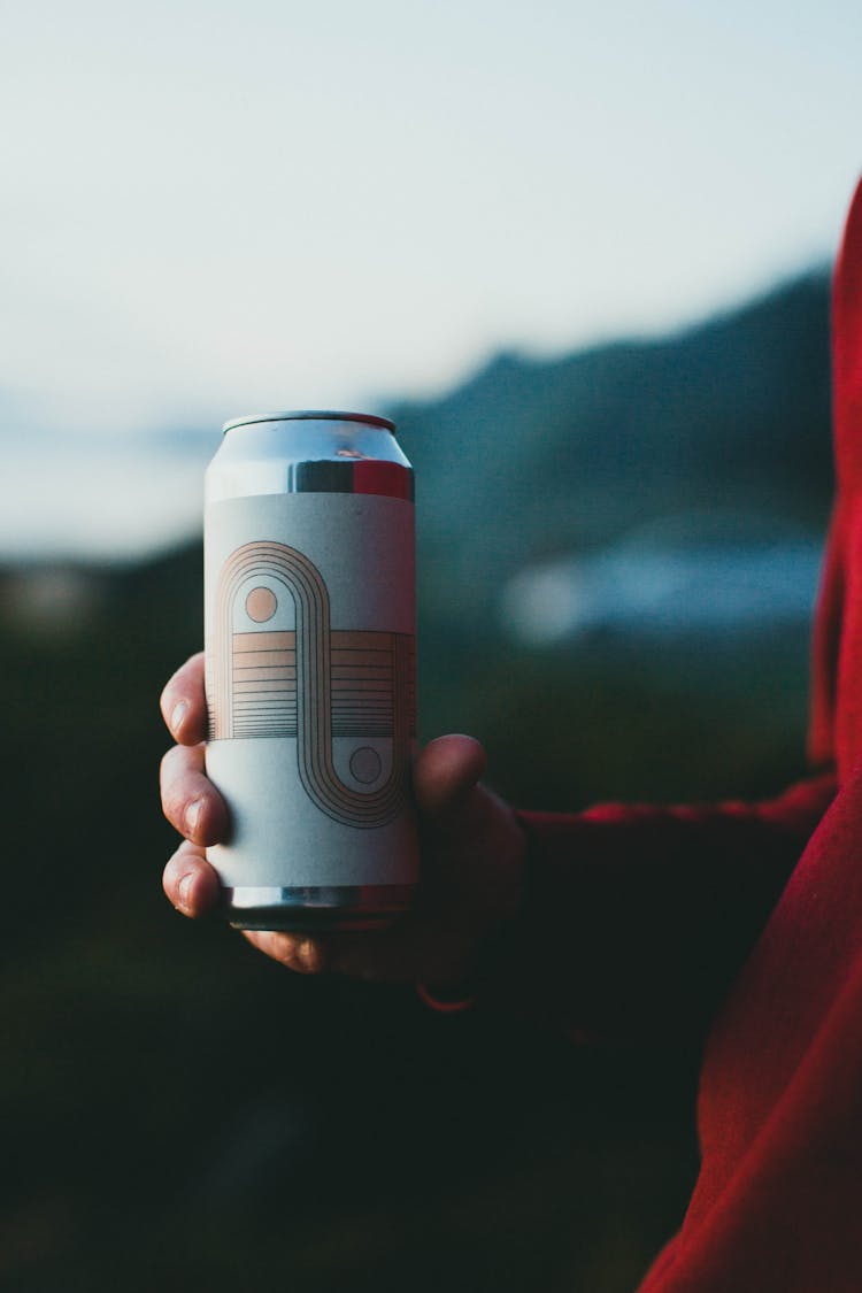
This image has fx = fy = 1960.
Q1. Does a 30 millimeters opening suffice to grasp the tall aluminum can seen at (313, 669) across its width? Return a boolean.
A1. False

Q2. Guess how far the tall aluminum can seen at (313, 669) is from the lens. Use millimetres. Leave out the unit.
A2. 590

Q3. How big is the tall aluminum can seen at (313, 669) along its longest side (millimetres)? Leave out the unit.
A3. 156

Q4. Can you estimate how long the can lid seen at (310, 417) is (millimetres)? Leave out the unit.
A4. 52

